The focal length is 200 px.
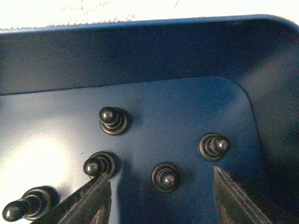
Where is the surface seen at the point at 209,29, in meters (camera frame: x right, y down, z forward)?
(0.022, -0.031, 0.073)

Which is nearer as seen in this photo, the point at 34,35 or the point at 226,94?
the point at 34,35

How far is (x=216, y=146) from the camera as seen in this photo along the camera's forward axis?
0.093 metres

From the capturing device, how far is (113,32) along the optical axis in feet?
0.232

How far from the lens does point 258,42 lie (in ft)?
0.266

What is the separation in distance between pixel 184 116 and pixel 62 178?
7.5cm

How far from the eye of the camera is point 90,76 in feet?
0.347

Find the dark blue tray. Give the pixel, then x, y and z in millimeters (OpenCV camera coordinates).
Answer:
[150,51], at (1, -26, 86)

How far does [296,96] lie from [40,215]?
0.425ft

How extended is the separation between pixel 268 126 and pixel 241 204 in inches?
2.11

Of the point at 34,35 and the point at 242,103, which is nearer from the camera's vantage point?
the point at 34,35

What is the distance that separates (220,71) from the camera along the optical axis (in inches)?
4.55

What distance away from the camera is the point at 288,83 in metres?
0.082

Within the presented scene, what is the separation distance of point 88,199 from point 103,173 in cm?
2.5

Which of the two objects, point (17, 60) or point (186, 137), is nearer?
point (17, 60)

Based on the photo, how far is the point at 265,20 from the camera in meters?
0.069

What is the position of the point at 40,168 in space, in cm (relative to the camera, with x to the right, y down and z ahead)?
(-5.9, 3.0, 11.1)

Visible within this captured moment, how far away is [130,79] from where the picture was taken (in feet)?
0.377
